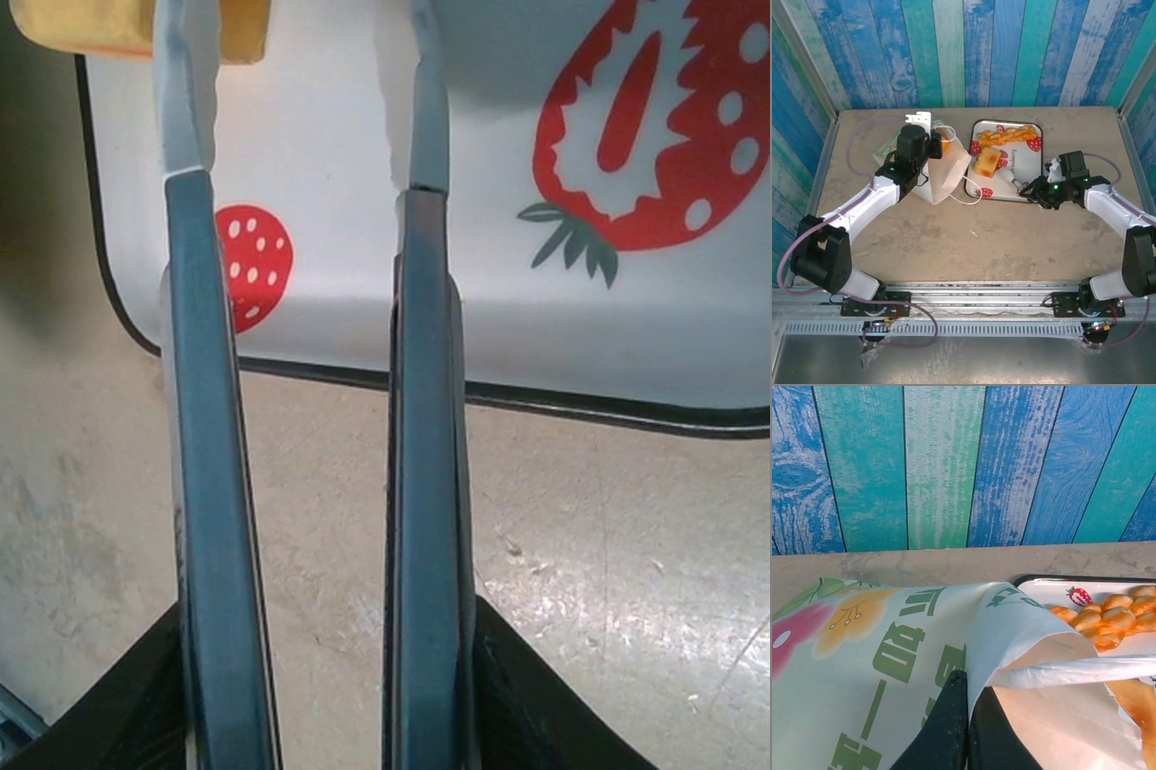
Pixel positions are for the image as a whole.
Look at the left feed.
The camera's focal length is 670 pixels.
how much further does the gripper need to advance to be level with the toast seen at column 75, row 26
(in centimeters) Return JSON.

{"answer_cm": 13.9}

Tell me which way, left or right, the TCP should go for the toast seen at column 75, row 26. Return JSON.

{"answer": "left"}

